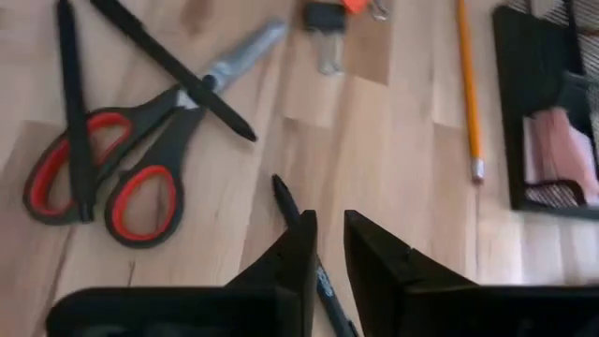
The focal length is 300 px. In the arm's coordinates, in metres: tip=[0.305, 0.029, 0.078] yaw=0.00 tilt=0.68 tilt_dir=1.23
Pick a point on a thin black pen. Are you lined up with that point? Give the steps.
Thin black pen: pixel (292, 208)
Where the gripper would land, going straight down: (286, 235)
Offset right in the image: about 0.003 m
Offset up in the image: about 0.017 m
Image right, in the arm's axes = (cos(yaw), sin(yaw)) = (cos(0.00), sin(0.00)) = (1.000, 0.000)
Image up, in the arm's axes = (-sin(yaw), cos(yaw)) = (0.000, 1.000)
Move = offset right * image right + offset up * image up = 0.003 * (1.000, 0.000) + 0.017 * (0.000, 1.000) = (0.003, 0.017) m
Goal = tip + move = (0.305, 0.029) + (0.003, 0.017) = (0.308, 0.046) m
Length of the move = sqrt(0.003^2 + 0.017^2) = 0.017 m
Lined up (within 0.02 m)? 0.017 < 0.02, so yes
